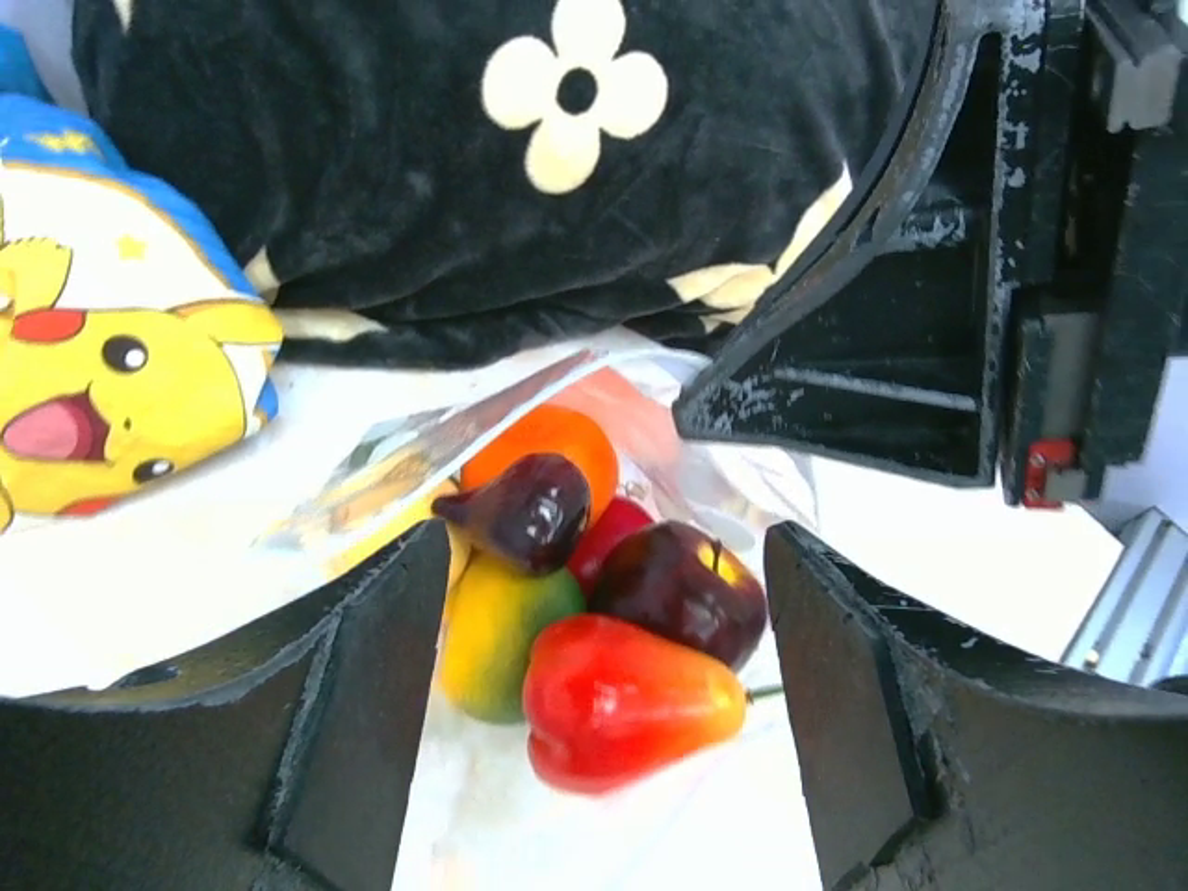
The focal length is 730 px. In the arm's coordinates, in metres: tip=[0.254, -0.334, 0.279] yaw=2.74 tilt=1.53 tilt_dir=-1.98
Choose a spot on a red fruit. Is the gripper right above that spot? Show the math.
Red fruit: pixel (613, 702)
Where the gripper would land: (462, 803)
Gap right in the image: about 0.033 m
Gap up in the image: about 0.005 m
Image right, in the arm's axes = (cos(yaw), sin(yaw)) = (cos(2.74), sin(2.74)) = (-0.920, 0.391)
Image up, in the arm's axes = (-sin(yaw), cos(yaw)) = (-0.391, -0.920)
Move = gap right * image right + gap up * image up = 0.033 * (-0.920, 0.391) + 0.005 * (-0.391, -0.920) = (-0.032, 0.008) m
New position = tip + move = (0.254, -0.334) + (-0.032, 0.008) = (0.222, -0.326) m
Length of the move = sqrt((-0.032)^2 + 0.008^2) = 0.033 m
Lined up (within 0.02 m)? 0.033 >= 0.02, so no
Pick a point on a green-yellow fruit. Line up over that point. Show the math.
Green-yellow fruit: pixel (490, 635)
Where the gripper would land: (462, 803)
Gap right in the image: about -0.006 m (as if seen from straight overhead; perspective puts the point's pixel right of the landing spot)
Gap up in the image: about 0.042 m
Image right, in the arm's axes = (cos(yaw), sin(yaw)) = (cos(2.74), sin(2.74)) = (-0.920, 0.391)
Image up, in the arm's axes = (-sin(yaw), cos(yaw)) = (-0.391, -0.920)
Move = gap right * image right + gap up * image up = -0.006 * (-0.920, 0.391) + 0.042 * (-0.391, -0.920) = (-0.011, -0.041) m
New position = tip + move = (0.254, -0.334) + (-0.011, -0.041) = (0.243, -0.375) m
Length of the move = sqrt((-0.011)^2 + (-0.041)^2) = 0.042 m
Lined up before moving (within 0.02 m)? 0.042 >= 0.02, so no
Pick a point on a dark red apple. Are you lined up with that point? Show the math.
Dark red apple: pixel (684, 587)
Where the gripper would land: (462, 803)
Gap right in the image: about 0.067 m
Gap up in the image: about 0.061 m
Image right, in the arm's axes = (cos(yaw), sin(yaw)) = (cos(2.74), sin(2.74)) = (-0.920, 0.391)
Image up, in the arm's axes = (-sin(yaw), cos(yaw)) = (-0.391, -0.920)
Move = gap right * image right + gap up * image up = 0.067 * (-0.920, 0.391) + 0.061 * (-0.391, -0.920) = (-0.085, -0.030) m
New position = tip + move = (0.254, -0.334) + (-0.085, -0.030) = (0.169, -0.364) m
Length of the move = sqrt((-0.085)^2 + (-0.030)^2) = 0.090 m
Lined up (within 0.02 m)? 0.090 >= 0.02, so no
